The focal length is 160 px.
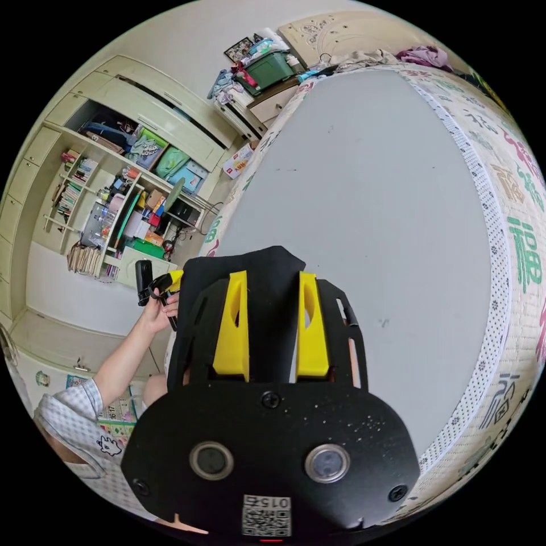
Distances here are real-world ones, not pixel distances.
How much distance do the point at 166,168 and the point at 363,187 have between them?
8.199 ft

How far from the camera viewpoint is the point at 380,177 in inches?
6.90

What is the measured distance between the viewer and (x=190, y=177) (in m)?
1.895

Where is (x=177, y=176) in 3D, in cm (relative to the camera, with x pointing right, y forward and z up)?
(-133.1, 174.2, 144.8)

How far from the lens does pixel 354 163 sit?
0.686 ft

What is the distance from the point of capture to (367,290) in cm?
15.6

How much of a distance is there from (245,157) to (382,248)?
84.34 inches

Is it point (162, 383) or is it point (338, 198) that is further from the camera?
point (162, 383)

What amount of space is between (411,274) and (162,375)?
2.705 ft

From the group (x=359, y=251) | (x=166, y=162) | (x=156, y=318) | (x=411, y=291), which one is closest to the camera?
(x=411, y=291)

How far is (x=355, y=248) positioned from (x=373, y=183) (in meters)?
0.114

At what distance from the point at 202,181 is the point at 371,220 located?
262.3 centimetres

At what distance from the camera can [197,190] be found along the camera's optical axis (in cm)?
202.8

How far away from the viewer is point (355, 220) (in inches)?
7.32

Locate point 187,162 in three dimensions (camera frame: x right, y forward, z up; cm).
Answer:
(-121.1, 174.8, 167.9)

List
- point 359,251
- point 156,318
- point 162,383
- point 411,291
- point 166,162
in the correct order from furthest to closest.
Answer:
point 166,162
point 162,383
point 156,318
point 359,251
point 411,291

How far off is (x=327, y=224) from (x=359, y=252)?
6.4cm

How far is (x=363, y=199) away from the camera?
18.6 centimetres

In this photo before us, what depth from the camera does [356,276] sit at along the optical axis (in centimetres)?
16.8

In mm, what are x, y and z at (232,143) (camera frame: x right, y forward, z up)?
(-627, 1997, 2215)

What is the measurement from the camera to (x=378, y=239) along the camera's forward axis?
0.162 metres

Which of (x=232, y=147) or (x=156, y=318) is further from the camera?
(x=232, y=147)
